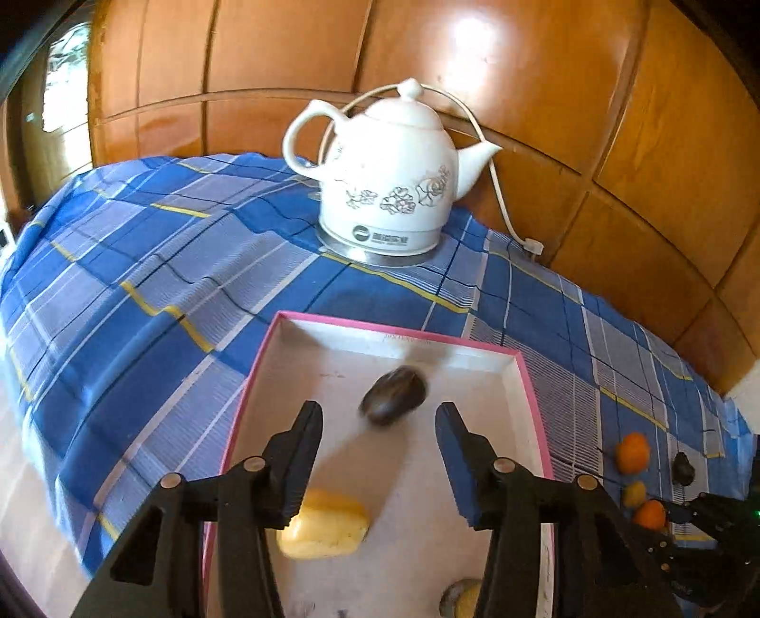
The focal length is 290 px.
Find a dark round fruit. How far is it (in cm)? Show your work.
Location: (393, 397)
Edge pixels: (362, 416), (424, 375)
Size in pixels = sqrt((424 - 362)^2 + (416 - 375)^2) = 74 px
Real size: about 4.8 cm
Depth = focal length * real size / size in pixels = 290 * 4.8 / 74 = 18.8 cm
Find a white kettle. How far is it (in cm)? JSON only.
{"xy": [385, 181], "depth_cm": 24.1}
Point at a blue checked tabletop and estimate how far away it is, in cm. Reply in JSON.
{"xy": [143, 266], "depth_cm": 21.5}
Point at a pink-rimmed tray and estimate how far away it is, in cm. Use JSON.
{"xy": [484, 412], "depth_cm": 20.0}
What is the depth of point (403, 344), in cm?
21.0
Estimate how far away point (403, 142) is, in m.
0.225
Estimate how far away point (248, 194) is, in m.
0.373
